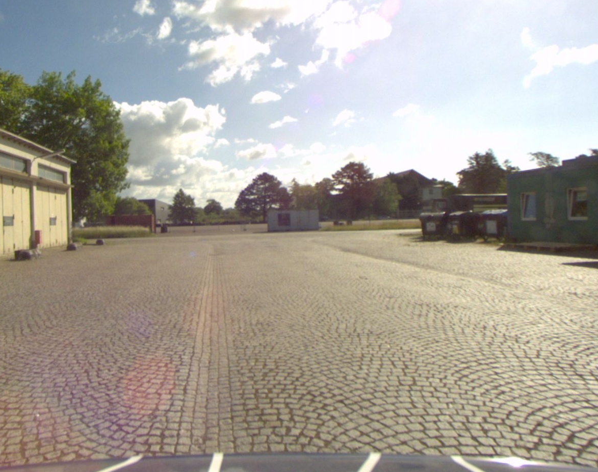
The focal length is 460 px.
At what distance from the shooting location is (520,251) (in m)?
17.7

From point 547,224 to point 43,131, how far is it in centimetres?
2894

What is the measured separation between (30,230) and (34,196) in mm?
1844

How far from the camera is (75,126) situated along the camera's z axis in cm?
3115

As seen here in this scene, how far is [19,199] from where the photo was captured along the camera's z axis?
20.8 meters

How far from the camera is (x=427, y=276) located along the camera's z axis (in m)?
12.5

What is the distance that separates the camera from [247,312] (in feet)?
26.1

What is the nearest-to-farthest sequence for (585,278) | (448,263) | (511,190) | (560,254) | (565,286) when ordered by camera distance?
(565,286) → (585,278) → (448,263) → (560,254) → (511,190)

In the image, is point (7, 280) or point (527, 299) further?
point (7, 280)

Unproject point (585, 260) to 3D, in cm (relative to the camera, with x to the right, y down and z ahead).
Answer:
(774, 64, 1466)

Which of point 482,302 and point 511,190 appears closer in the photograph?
point 482,302

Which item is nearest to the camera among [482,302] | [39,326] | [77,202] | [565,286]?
[39,326]

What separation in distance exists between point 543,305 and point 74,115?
30.9 metres

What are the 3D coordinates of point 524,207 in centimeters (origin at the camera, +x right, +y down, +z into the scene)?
(921, -124, 2168)

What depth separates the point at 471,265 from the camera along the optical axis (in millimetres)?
14484

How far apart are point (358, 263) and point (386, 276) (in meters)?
3.28

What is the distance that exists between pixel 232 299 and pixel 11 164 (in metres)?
17.4

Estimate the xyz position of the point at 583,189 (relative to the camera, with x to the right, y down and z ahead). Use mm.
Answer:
(9868, -1706, 18721)

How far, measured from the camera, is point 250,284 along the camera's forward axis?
37.3 ft

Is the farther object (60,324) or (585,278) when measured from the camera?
(585,278)

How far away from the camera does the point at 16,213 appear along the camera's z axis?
20.4 metres

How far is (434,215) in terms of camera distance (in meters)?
26.6

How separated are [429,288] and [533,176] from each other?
12.9 meters
